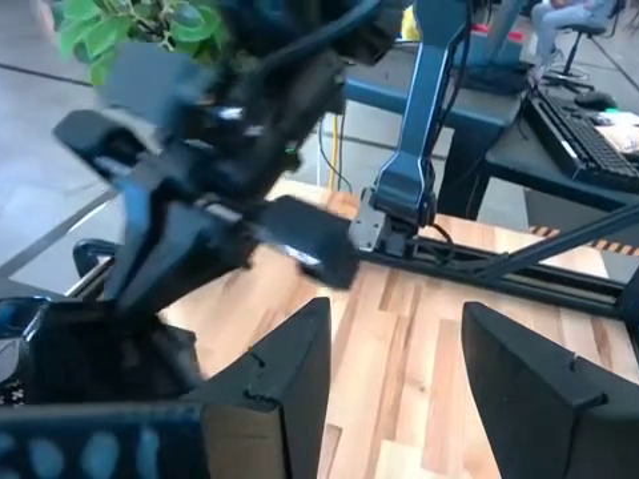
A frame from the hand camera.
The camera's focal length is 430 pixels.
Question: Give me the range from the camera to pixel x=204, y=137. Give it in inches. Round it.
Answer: I'd say 8 in.

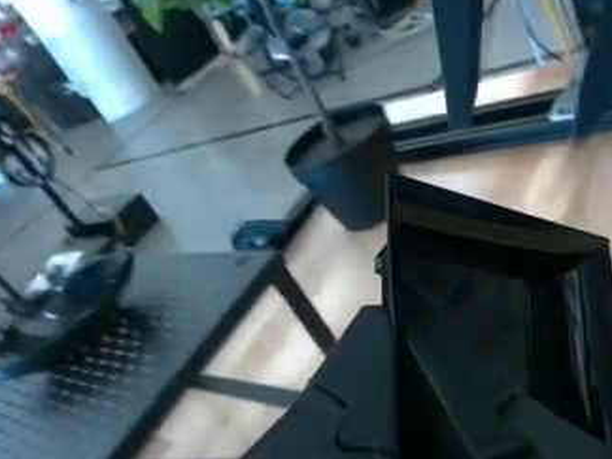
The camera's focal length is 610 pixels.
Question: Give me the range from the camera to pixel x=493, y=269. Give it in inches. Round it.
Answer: I'd say 5 in.

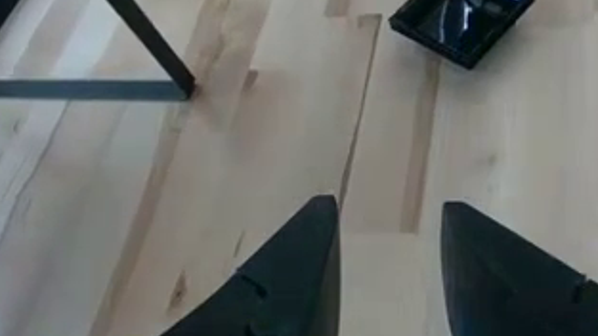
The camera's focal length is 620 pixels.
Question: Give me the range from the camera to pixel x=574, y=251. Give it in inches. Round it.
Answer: I'd say 11 in.

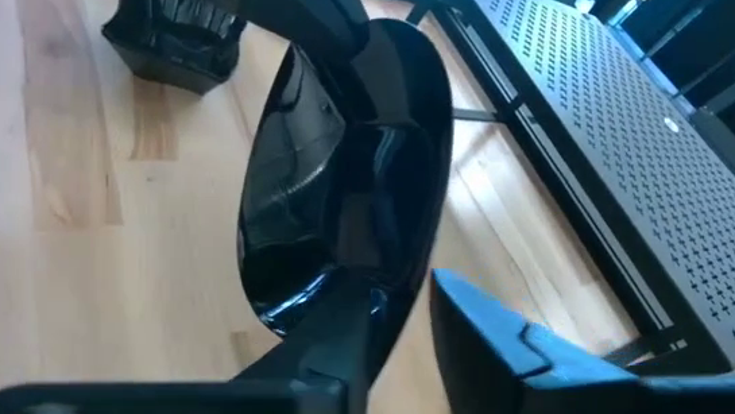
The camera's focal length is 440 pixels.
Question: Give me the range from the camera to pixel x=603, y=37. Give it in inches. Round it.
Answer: I'd say 17 in.

